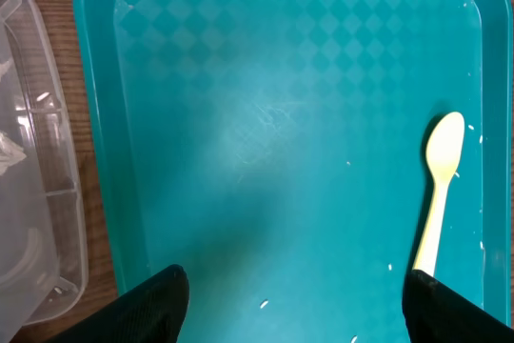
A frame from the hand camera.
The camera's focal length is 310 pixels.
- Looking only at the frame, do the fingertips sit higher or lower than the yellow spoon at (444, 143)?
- lower
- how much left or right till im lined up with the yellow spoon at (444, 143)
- right: 11.5 centimeters
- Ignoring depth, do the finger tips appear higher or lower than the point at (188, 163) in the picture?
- lower
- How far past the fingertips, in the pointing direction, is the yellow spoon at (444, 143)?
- roughly 15.4 centimeters
